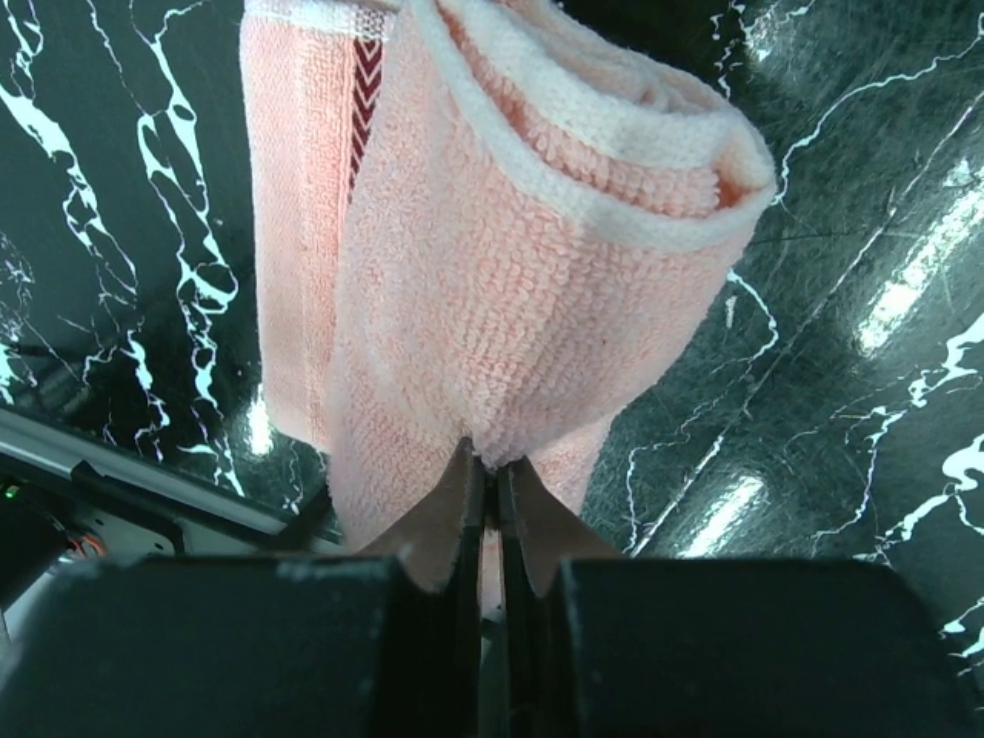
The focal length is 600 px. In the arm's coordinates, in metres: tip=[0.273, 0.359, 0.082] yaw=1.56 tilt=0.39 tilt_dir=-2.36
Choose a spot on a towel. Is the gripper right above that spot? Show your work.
Towel: pixel (561, 196)
Where the gripper would land: (550, 318)
Error right in the picture ~ 0.014 m
Error up in the picture ~ 0.066 m
Picture right, in the arm's axes = (cos(yaw), sin(yaw)) = (cos(1.56), sin(1.56)) = (0.011, 1.000)
Picture up, in the arm's axes = (-sin(yaw), cos(yaw)) = (-1.000, 0.011)
Move = error right * picture right + error up * picture up = 0.014 * (0.011, 1.000) + 0.066 * (-1.000, 0.011) = (-0.066, 0.015) m
New position = tip + move = (0.273, 0.359) + (-0.066, 0.015) = (0.207, 0.374) m
Length of the move = sqrt((-0.066)**2 + 0.015**2) = 0.068 m
Lined up (within 0.02 m)? 0.068 >= 0.02, so no
